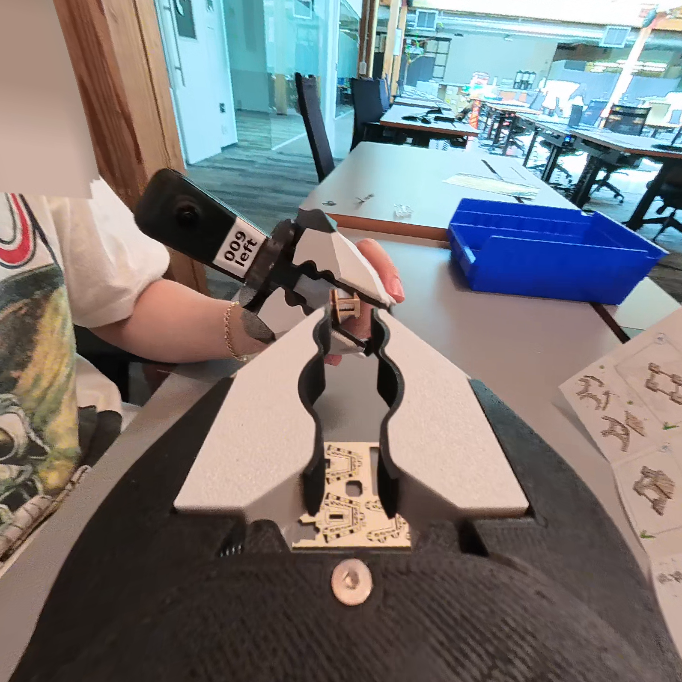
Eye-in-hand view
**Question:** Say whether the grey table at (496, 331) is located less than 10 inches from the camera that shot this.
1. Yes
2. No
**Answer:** 2.

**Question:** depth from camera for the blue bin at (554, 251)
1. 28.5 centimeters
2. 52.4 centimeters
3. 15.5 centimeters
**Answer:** 2.

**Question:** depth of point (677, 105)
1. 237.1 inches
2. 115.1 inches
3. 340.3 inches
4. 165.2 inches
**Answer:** 4.

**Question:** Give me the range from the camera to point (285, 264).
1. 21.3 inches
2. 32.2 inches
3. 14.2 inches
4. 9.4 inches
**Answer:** 4.

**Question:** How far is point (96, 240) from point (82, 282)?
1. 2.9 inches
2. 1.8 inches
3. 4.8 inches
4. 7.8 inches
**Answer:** 2.

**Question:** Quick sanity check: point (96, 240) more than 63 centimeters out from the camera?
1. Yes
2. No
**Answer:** 2.

